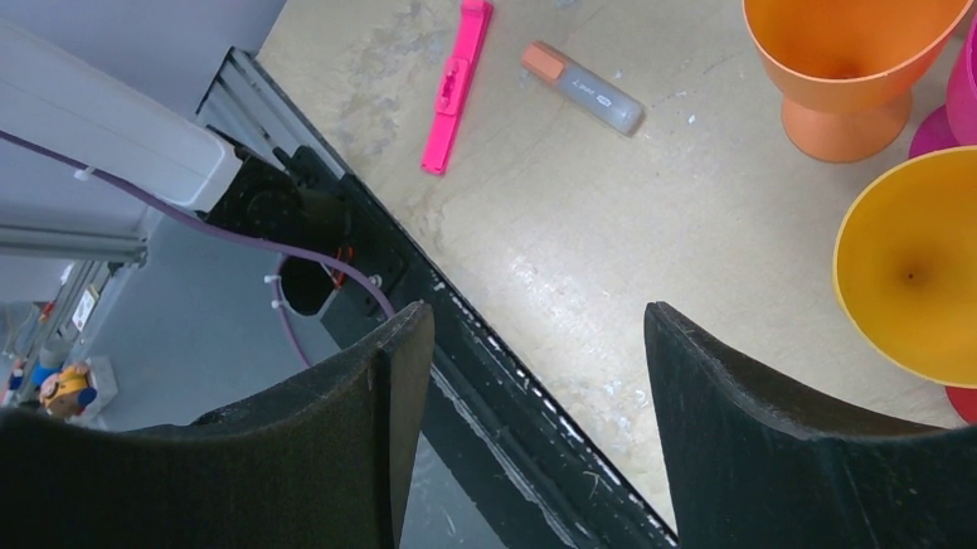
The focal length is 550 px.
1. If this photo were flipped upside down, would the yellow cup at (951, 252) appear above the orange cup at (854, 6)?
yes
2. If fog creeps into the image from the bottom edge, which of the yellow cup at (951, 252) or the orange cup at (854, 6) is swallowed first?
the yellow cup
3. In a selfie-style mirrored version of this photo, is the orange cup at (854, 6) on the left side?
yes
